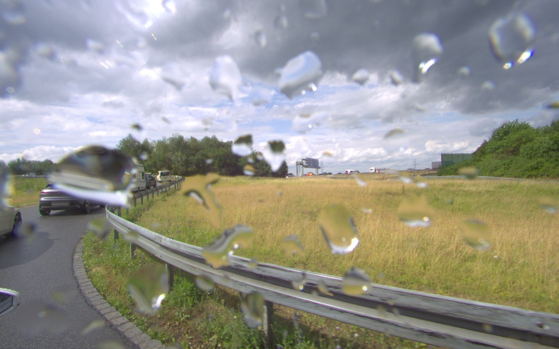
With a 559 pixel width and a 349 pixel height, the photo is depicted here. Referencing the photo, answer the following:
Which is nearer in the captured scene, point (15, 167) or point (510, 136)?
point (510, 136)

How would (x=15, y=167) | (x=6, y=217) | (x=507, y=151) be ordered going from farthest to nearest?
(x=15, y=167)
(x=507, y=151)
(x=6, y=217)

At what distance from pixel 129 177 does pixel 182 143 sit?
56.0 metres

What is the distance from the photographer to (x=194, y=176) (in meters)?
67.6

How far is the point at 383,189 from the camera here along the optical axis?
85.3ft

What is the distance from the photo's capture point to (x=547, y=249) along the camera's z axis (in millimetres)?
6891

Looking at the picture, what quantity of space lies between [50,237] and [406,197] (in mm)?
21422

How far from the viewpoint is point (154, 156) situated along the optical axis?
76.8 m

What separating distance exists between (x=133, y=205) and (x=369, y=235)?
10935mm

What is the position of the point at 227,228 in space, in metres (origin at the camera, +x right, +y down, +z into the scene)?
(-1.66, 1.68, 9.30)

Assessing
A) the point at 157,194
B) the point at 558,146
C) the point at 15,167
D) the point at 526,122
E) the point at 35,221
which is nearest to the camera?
the point at 35,221

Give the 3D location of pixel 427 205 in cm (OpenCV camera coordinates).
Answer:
(973, 193, 1912)

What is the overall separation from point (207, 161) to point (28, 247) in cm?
6897

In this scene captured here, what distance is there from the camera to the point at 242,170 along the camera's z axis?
3076 inches

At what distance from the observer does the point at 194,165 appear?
75125 mm

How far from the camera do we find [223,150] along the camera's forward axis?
7427 centimetres

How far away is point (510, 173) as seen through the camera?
47776 millimetres

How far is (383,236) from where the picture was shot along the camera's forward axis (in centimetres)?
913

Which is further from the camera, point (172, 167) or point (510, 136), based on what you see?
point (172, 167)

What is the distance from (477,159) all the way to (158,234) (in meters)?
79.9

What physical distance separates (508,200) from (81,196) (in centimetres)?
2584

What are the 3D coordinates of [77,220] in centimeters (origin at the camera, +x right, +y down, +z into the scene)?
(-769, 169, 1102)

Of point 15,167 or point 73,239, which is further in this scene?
point 15,167
